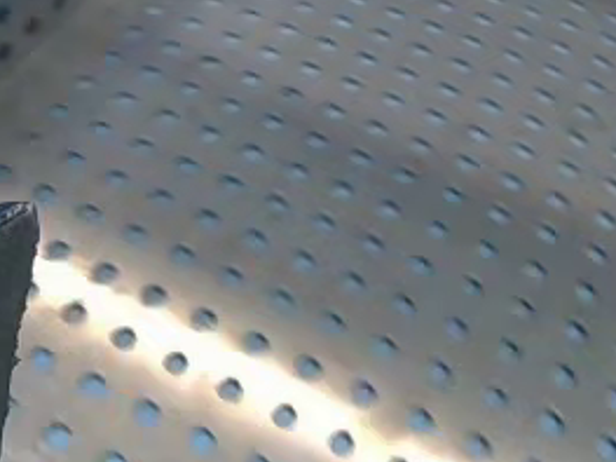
Checking the spot at [420, 26] against the spot at [165, 162], the one with less depth is the spot at [165, 162].
Checking the spot at [87, 247] against the spot at [411, 97], the one with less depth is the spot at [87, 247].
Checking the spot at [153, 158] against the spot at [277, 402], the one with less depth is the spot at [277, 402].
The spot at [179, 275] appears at a camera distance of 27 cm.
The real-world distance between the spot at [411, 97] and the spot at [277, 402] is approximately 13 cm.
